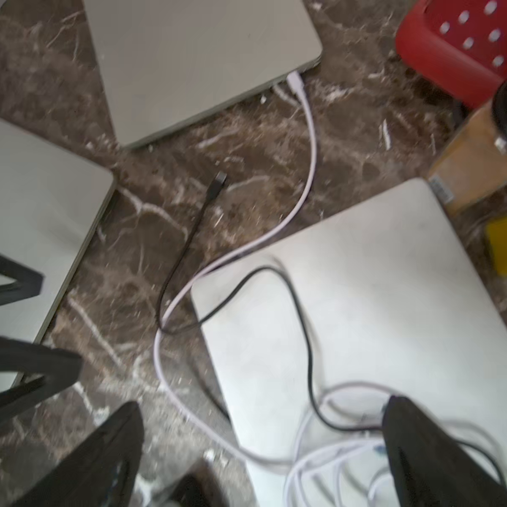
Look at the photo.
Is the white charger plug at <293, 81> inside 200 mm of the manipulator's finger tips?
A) Yes
B) No
=> B
